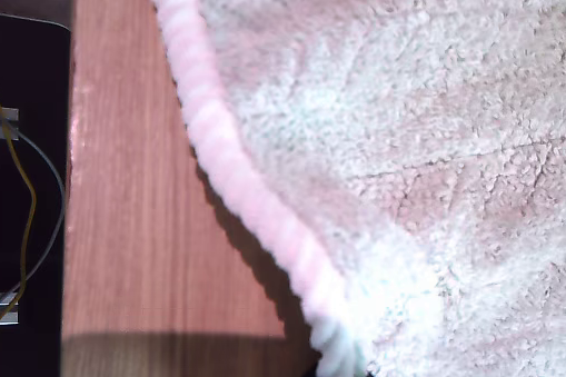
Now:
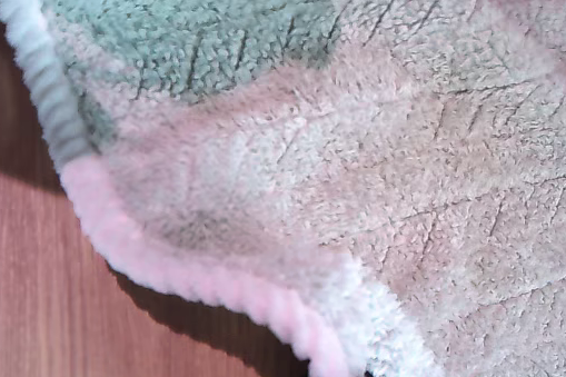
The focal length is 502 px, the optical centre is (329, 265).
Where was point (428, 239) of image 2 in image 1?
[541, 172]
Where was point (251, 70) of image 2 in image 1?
out of view
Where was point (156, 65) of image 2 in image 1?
out of view
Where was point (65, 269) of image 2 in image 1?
[171, 160]
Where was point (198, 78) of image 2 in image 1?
out of view
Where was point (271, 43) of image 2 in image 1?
out of view
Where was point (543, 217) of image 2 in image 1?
out of view
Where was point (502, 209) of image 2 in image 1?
out of view
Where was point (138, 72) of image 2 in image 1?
out of view
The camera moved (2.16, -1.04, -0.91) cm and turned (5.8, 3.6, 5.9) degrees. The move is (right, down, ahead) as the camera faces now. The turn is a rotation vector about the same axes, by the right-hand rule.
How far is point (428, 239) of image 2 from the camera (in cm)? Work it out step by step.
Same point in image 1: (541, 172)
Lens distortion: small
Corrected for the turn = (541, 172) rotated by (-5.8, -3.6, -5.9) degrees = (494, 206)
Parallax in x = 494 - 428 = 66 px
Pixels from centre = 494 - 329 = 165 px
Depth = (focal length * move right - pixels from centre * move ahead) / parallax = (502 * 2.16 - 165 * (-0.91)) / 66 = (1084.32 - (-150.15)) / 66 = 1234.47 / 66 = 18.7 cm
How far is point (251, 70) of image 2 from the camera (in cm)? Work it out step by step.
Same point in image 1: out of view, so can't triangulate
Depth by eye ≈ 15.9 cm
